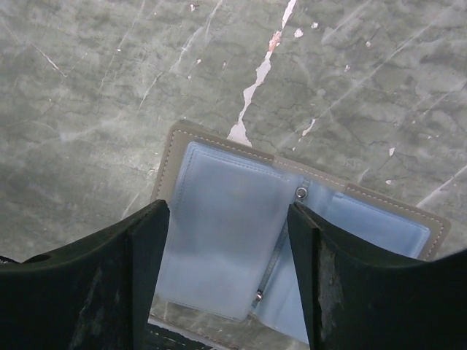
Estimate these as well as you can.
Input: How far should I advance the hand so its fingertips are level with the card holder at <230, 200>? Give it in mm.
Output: 10 millimetres.
